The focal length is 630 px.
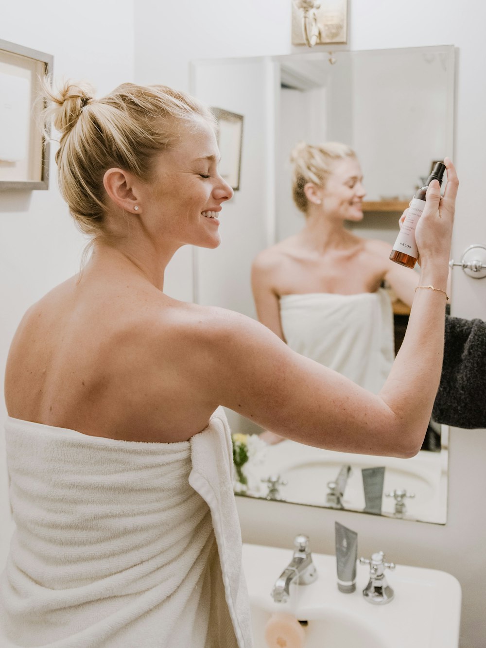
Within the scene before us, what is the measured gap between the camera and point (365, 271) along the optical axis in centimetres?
138

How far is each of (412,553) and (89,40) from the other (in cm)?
136

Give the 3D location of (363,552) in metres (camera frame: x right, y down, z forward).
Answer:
(0.28, 0.53, 1.47)

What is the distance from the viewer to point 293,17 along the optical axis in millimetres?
1371

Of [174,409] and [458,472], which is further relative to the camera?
[458,472]

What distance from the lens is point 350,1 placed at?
1.33m

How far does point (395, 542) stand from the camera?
145 cm

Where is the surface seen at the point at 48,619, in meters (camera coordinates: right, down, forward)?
(-0.25, 0.38, 0.82)

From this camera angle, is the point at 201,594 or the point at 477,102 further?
the point at 477,102

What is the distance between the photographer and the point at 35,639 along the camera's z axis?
82cm

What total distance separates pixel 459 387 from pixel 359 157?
1.71 ft

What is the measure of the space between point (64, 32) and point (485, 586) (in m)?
1.48

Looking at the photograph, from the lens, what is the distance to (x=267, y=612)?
1327 mm

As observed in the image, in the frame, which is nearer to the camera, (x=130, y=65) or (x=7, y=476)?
(x=7, y=476)

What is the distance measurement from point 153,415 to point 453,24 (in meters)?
1.01

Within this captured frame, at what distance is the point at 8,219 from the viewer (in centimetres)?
117

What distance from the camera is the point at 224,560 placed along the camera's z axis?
858 mm

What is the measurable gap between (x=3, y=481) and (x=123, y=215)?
0.65m

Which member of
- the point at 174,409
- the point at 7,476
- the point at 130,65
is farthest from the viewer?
the point at 130,65

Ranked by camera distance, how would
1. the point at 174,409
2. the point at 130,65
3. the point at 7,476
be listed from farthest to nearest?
the point at 130,65
the point at 7,476
the point at 174,409

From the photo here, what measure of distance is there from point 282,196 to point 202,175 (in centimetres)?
56

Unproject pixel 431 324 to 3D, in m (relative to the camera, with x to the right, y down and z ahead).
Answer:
(0.26, 0.00, 0.87)

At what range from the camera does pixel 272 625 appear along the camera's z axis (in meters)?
1.27
